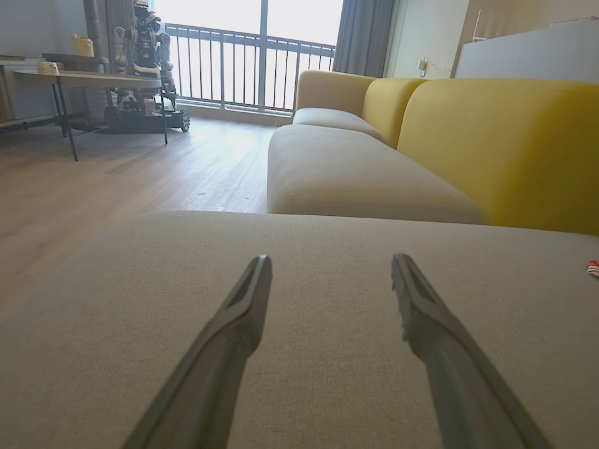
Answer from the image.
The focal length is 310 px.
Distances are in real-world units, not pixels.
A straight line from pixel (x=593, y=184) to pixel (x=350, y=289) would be 76.6 cm long.
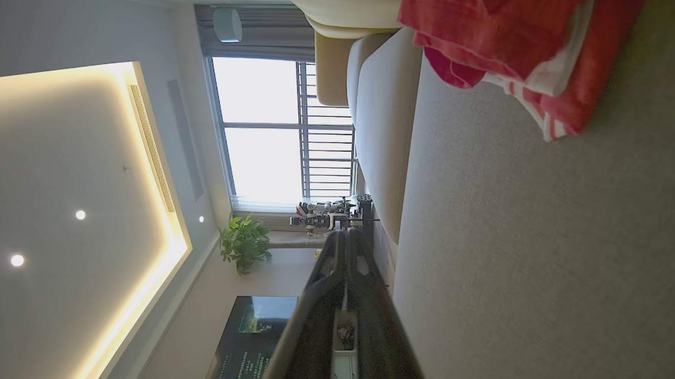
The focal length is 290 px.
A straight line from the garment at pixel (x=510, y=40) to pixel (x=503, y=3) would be 1.5 cm long.
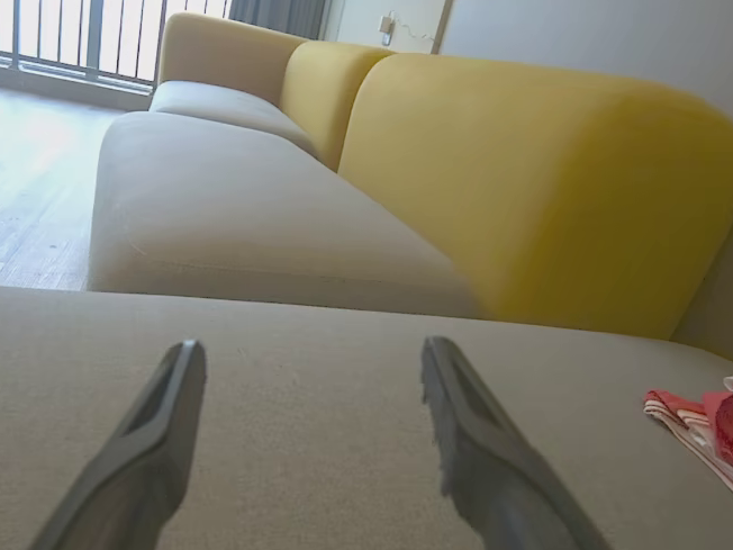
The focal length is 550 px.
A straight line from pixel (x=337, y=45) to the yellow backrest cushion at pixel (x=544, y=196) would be 156.9 cm long.
